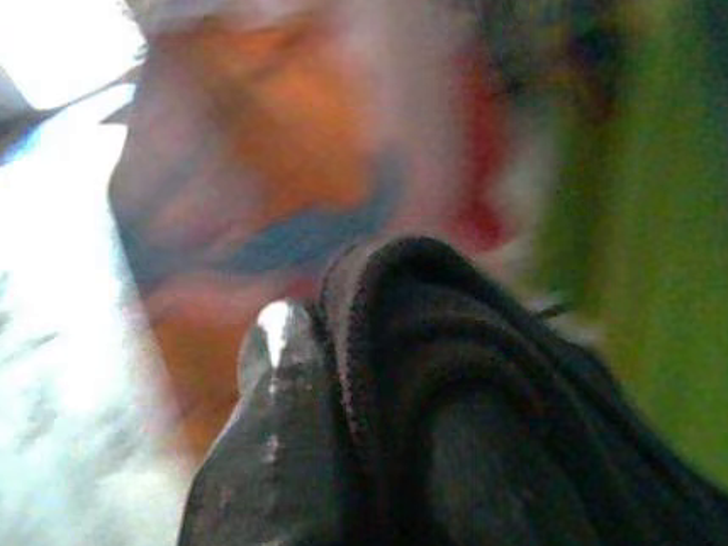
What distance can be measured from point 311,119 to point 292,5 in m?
0.056

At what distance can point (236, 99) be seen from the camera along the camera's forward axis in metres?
0.315

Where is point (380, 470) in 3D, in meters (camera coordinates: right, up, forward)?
(0.001, -0.018, 0.061)

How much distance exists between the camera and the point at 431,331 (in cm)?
6.8

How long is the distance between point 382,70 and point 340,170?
7.0 cm

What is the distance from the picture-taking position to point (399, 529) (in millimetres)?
61

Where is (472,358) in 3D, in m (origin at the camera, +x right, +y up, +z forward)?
(0.010, -0.008, 0.066)

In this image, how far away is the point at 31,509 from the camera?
3.244 ft

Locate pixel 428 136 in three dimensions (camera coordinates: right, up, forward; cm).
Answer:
(4.0, 8.5, 43.6)

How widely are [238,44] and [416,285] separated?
10.70 inches

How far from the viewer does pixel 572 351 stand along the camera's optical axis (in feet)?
0.291

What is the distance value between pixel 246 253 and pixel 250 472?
0.873 ft

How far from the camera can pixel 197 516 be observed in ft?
0.198

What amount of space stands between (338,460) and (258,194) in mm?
273

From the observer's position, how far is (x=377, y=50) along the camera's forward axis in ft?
1.288

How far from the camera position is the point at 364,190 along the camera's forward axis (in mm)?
385

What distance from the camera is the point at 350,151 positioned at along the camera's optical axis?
0.374 metres

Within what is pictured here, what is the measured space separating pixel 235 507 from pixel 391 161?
0.358 metres
